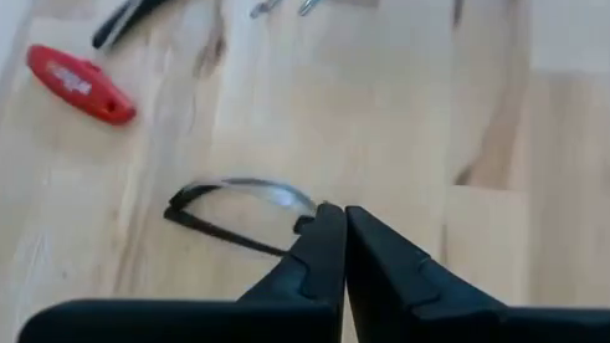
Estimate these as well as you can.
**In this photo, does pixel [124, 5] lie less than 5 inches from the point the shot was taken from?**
no

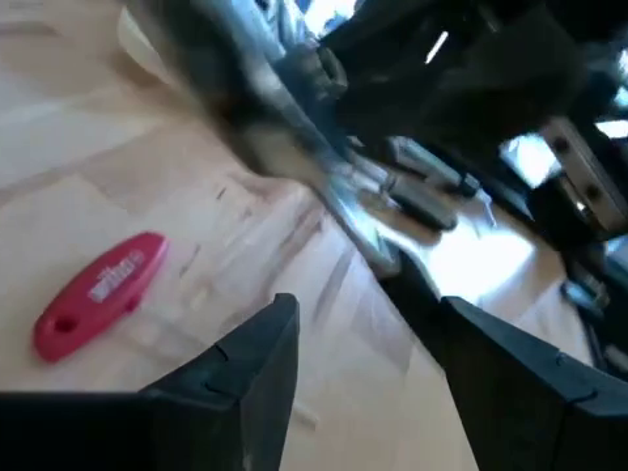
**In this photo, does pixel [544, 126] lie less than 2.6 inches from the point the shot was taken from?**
no

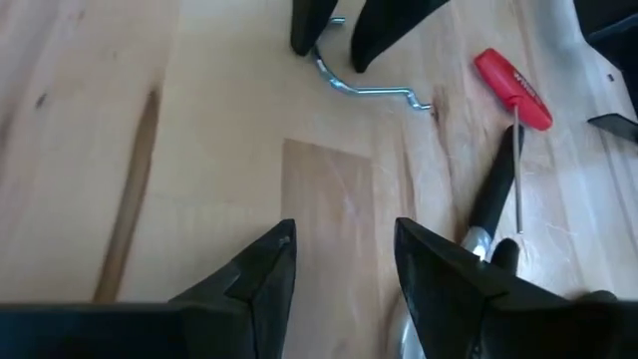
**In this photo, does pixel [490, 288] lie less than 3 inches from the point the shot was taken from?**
yes

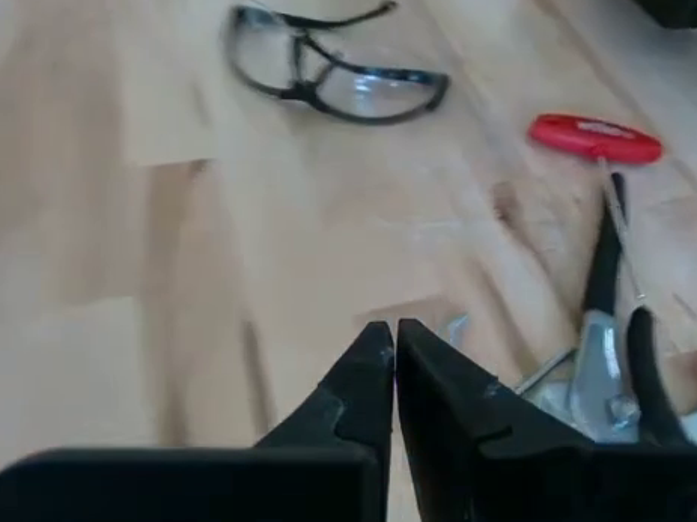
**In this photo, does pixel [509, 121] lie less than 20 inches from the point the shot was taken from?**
yes

